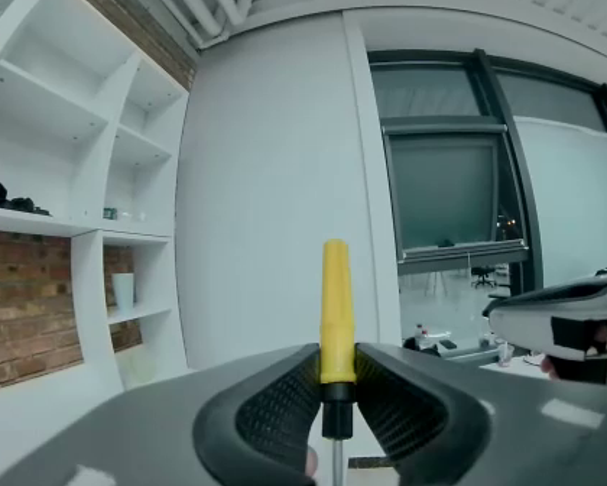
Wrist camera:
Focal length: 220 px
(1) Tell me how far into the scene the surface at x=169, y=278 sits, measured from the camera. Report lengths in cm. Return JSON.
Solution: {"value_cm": 78.0}
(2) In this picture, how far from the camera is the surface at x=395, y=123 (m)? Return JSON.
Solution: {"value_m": 1.143}
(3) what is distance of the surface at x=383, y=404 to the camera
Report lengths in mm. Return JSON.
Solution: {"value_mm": 77}
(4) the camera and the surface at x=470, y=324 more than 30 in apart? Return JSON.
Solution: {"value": true}
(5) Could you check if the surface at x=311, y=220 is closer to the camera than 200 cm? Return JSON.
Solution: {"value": true}
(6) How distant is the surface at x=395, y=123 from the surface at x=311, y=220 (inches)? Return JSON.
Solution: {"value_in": 32.2}
